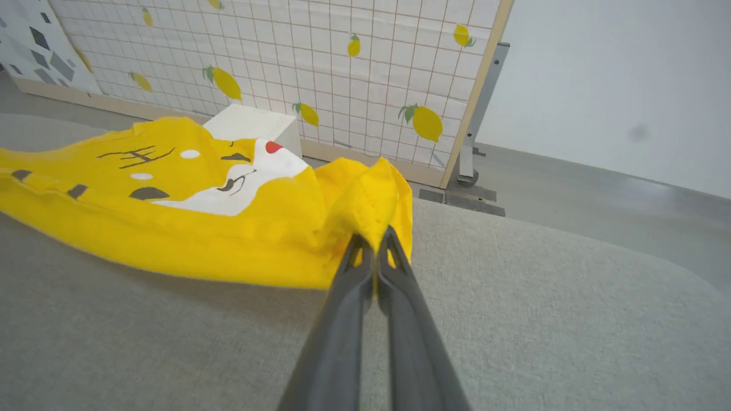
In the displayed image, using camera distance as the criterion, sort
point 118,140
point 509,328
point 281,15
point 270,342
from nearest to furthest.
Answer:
1. point 270,342
2. point 509,328
3. point 118,140
4. point 281,15

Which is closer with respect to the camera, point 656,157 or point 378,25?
point 378,25

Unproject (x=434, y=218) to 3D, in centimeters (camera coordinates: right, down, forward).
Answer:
(7.3, 1.5, 29.9)

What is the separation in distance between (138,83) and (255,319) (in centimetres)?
108.4

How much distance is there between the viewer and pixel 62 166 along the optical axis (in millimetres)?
261

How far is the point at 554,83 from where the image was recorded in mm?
739

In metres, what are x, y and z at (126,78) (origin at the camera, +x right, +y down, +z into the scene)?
(-0.791, -0.419, 0.900)

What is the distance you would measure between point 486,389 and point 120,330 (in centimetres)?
25.0

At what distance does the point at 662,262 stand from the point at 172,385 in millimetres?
464

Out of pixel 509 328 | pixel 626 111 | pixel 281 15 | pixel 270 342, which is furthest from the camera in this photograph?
pixel 626 111

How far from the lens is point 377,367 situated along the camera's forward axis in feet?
0.59

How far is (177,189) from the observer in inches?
9.84

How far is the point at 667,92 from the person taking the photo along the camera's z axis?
0.68m

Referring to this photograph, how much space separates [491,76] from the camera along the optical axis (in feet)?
2.49

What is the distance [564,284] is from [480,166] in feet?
2.44

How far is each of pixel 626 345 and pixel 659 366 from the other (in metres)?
0.03

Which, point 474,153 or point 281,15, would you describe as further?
point 474,153

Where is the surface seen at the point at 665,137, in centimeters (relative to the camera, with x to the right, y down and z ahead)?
(83.4, -18.8, 75.2)

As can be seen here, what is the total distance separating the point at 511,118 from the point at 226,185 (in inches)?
33.07

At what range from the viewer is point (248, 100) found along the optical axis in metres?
0.83

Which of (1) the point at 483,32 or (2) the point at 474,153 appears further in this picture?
(2) the point at 474,153

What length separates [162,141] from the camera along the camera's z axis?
30.4 centimetres

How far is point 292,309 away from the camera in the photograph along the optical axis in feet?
0.68
